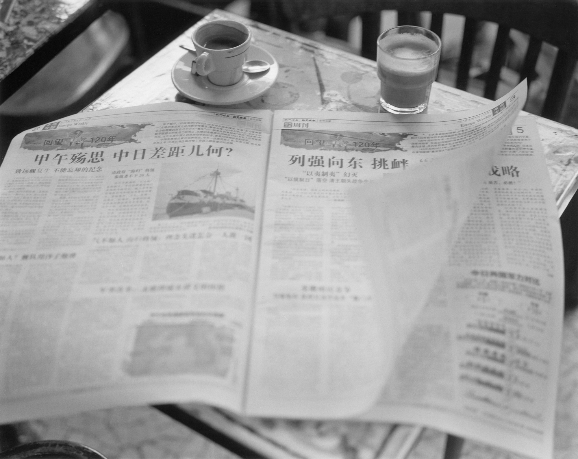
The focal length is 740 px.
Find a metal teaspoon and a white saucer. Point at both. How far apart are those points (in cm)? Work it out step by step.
Metal teaspoon: at (245, 66), depth ≈ 86.6 cm
White saucer: at (224, 93), depth ≈ 84.2 cm
Gap across the image ≈ 4.2 cm
Depth gap = 86.6 - 84.2 = 2.4 cm
Straight-line distance = √(gap across the image² + depth gap²) = √(4.2² + 2.4²) = 4.8 cm
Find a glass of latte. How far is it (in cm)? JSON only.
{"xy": [407, 67], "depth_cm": 80.1}
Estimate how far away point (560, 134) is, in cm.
81.1
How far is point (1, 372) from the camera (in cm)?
63.8
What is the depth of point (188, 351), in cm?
64.1
